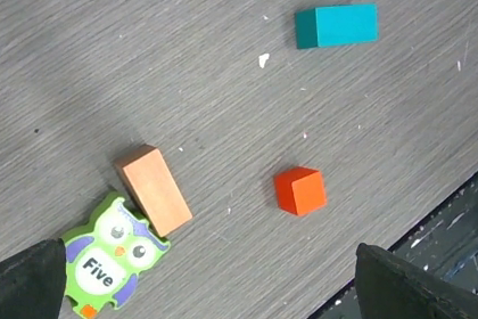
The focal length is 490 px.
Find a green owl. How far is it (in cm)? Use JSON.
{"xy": [115, 248], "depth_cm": 29.6}
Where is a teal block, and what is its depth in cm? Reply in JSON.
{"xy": [329, 26], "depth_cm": 32.0}
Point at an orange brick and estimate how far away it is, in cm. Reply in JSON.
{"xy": [299, 183], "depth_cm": 33.4}
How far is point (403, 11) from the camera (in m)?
0.37
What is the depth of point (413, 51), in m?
0.38
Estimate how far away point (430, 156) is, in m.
0.41
